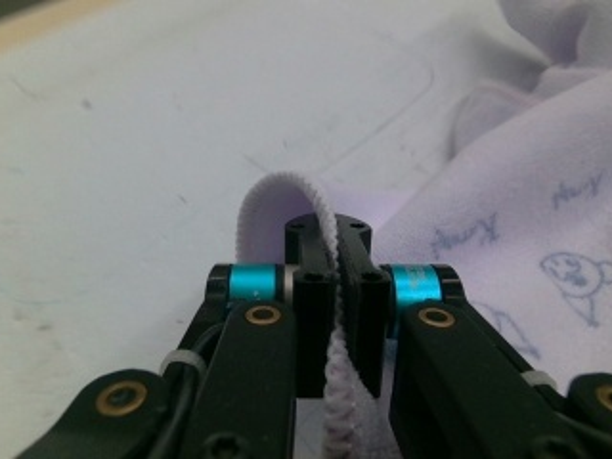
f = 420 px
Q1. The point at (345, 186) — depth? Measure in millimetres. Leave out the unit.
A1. 216

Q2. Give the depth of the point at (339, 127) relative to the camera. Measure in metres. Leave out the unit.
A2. 0.242

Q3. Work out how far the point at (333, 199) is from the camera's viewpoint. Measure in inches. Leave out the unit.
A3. 8.2

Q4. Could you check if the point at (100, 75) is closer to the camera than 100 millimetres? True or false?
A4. False

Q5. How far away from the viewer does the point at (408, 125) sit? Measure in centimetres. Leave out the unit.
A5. 24.5

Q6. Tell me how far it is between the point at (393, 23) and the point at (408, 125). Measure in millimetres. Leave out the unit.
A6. 110

